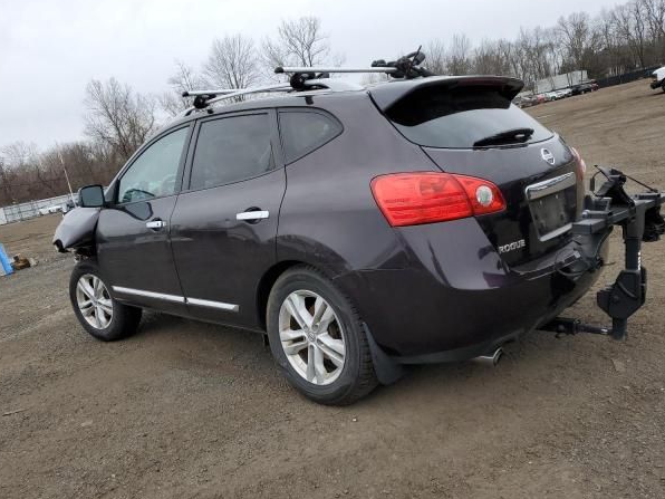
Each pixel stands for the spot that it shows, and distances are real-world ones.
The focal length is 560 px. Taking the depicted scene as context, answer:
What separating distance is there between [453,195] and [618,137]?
13.6 m

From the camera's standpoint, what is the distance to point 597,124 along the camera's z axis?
1896 centimetres

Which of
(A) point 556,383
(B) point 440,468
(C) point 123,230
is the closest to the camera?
(B) point 440,468

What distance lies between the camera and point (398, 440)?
274cm

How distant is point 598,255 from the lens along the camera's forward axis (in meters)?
2.83

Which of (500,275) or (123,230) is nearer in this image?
(500,275)

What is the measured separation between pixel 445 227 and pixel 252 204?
121 centimetres

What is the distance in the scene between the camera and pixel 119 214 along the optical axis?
4467 millimetres

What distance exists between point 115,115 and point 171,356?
73.4 metres

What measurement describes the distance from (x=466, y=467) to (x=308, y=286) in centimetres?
119

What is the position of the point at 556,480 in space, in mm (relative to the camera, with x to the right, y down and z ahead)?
(924, 954, 2281)

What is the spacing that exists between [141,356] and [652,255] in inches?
179

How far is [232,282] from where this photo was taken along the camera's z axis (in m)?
3.46

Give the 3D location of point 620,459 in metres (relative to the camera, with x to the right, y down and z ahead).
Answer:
(1.23, 0.90, 2.35)

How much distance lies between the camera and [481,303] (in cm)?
253

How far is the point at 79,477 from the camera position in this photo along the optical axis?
2.87 m

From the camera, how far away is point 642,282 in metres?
2.86

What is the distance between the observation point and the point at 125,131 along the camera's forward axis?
7126cm

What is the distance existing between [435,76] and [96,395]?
3062 millimetres

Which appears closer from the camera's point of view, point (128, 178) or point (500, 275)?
point (500, 275)

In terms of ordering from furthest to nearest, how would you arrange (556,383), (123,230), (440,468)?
(123,230), (556,383), (440,468)

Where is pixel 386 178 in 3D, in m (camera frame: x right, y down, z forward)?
(0.26, -0.34, 2.68)

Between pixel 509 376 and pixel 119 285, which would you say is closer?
pixel 509 376
